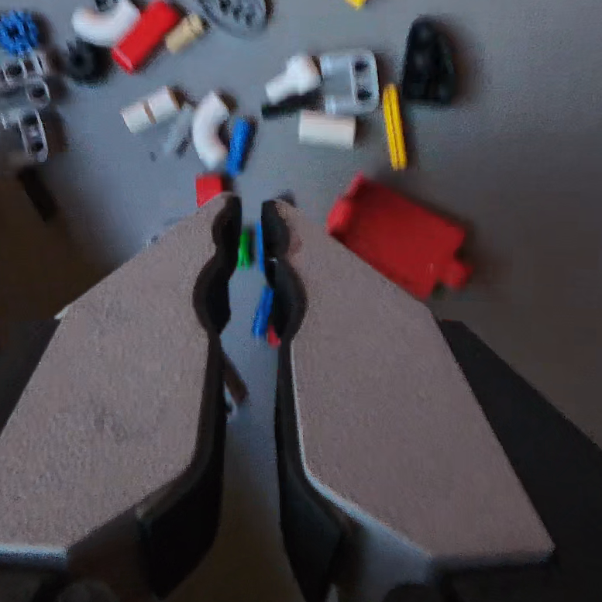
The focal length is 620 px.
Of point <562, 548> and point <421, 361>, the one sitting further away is point <421, 361>.
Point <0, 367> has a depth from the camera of 84 mm.
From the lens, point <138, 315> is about 94 mm away.
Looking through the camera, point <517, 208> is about 191 mm away.
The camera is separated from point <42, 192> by 193 mm.
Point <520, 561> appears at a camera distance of 68 mm.
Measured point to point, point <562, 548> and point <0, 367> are 72 mm apart.
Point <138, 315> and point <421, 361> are 43 mm apart.
